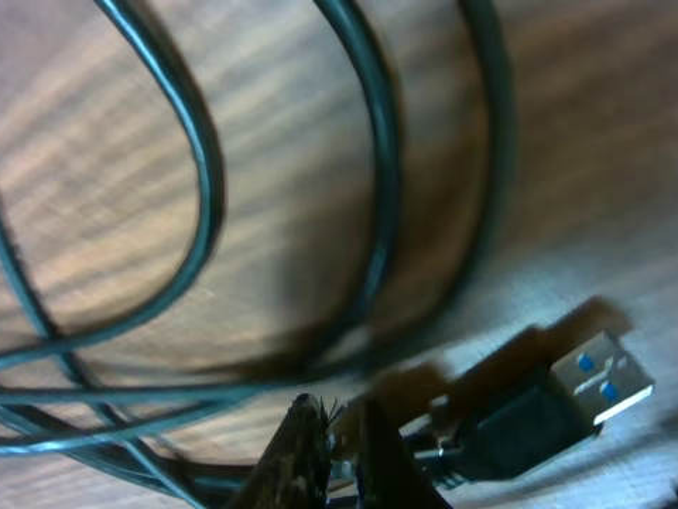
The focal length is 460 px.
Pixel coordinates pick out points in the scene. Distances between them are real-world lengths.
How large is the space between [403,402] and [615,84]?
0.248ft

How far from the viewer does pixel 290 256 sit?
0.317 ft

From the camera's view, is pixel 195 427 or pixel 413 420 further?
pixel 195 427

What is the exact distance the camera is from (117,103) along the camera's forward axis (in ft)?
0.30

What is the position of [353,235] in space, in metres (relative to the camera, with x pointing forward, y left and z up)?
(0.091, -0.003, 0.004)

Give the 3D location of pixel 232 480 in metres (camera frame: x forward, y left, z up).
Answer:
(0.135, 0.031, -0.067)

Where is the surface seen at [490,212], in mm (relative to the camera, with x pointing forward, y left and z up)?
(81, -27, 7)

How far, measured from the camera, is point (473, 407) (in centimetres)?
10.0

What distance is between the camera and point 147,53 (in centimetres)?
8.4

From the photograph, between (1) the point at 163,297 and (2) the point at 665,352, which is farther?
(1) the point at 163,297

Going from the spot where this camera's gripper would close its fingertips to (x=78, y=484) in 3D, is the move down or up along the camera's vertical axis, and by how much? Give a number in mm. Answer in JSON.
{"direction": "down", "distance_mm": 45}

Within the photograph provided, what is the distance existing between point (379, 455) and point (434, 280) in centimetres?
3.6

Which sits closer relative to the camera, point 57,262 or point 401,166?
point 401,166

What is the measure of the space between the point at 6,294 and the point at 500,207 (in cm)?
13.0

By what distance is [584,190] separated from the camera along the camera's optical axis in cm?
7.6

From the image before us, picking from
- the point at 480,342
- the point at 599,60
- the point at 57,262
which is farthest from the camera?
the point at 57,262

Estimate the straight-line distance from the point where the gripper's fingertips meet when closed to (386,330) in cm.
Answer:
2.0

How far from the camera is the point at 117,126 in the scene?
94mm

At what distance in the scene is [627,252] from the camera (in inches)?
3.07

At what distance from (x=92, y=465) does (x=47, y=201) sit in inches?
3.63

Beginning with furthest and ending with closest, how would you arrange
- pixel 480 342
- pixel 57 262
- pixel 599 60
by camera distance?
pixel 57 262 > pixel 480 342 > pixel 599 60

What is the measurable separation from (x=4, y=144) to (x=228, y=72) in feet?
0.20

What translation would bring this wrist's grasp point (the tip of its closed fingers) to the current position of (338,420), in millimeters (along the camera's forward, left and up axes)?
(17, 2, -6)

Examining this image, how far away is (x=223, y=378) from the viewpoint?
0.12 meters

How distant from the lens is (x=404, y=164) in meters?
0.08

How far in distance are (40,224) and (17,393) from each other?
6.6 centimetres

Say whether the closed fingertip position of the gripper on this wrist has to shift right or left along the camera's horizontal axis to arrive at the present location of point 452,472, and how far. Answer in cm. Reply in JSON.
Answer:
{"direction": "right", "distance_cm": 2.4}
